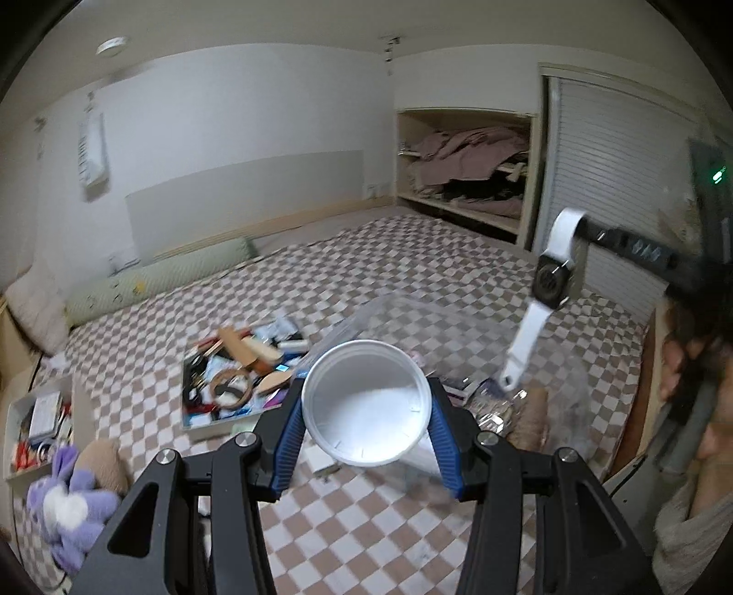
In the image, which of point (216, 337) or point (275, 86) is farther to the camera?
point (275, 86)

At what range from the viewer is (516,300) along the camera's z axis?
80.4 cm

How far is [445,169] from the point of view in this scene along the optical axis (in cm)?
118.5

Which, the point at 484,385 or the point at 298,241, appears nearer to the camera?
the point at 484,385

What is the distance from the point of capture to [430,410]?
10.3 cm

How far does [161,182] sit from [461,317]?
1.162 m

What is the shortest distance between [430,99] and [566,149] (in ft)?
2.317

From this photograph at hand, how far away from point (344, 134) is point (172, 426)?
4.519 feet

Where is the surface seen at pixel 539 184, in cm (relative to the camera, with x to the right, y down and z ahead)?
(70.1, -51.8, 87.6)

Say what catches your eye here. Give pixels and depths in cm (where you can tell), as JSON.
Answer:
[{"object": "white strap", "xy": [547, 293], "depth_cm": 18.3}, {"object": "round white plastic container", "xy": [366, 402], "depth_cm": 10.8}, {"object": "checked bed cover", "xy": [366, 517], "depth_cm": 34.9}, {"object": "clear plastic bag", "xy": [412, 316]}, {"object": "white bin", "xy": [32, 421]}]

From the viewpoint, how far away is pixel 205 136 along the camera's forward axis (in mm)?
830

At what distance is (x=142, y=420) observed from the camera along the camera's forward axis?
0.461m

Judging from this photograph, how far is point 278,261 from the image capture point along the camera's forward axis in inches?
41.21

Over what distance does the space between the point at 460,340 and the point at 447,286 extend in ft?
1.540

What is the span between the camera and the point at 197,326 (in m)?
0.740

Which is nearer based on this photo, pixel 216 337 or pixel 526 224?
pixel 216 337

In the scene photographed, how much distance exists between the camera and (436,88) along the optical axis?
39.26 inches

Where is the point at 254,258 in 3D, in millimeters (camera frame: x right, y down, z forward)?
(-446, -225, 1067)
